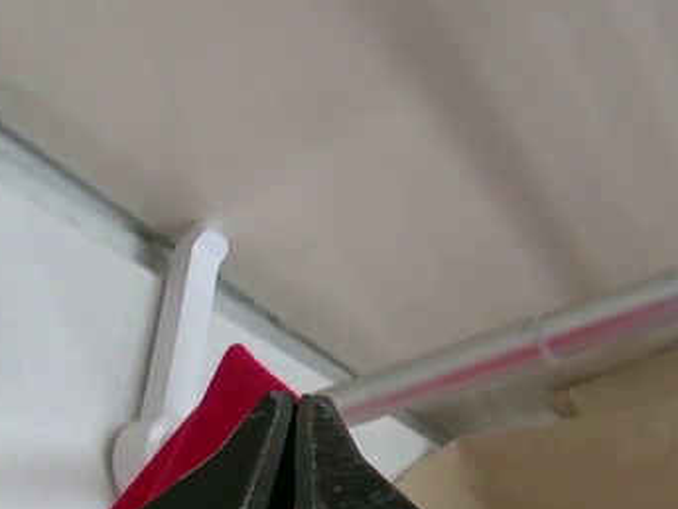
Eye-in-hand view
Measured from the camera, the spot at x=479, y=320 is 692 mm away.
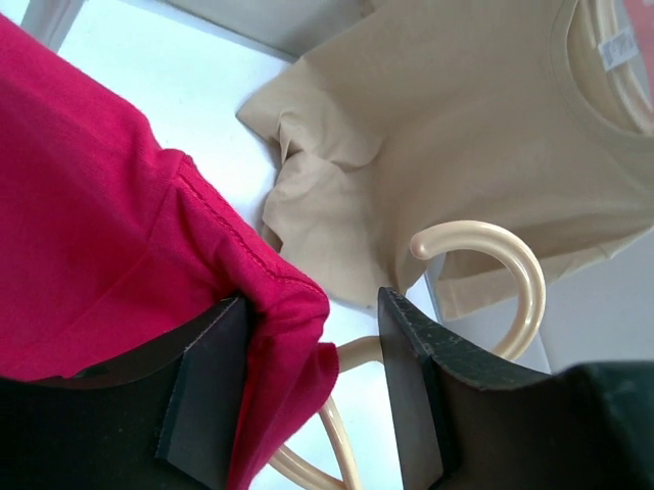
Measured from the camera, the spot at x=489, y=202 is 504 mm away.
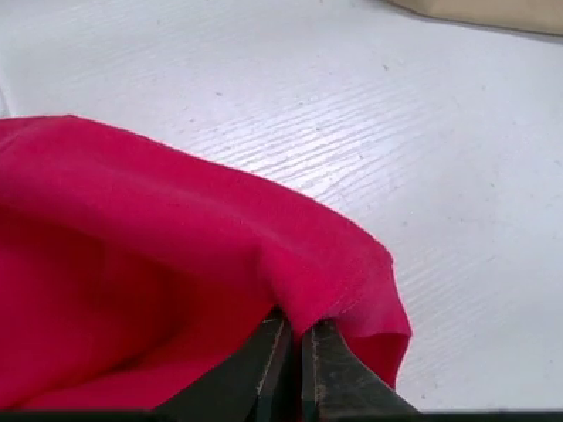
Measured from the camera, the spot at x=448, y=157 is 321 mm away.
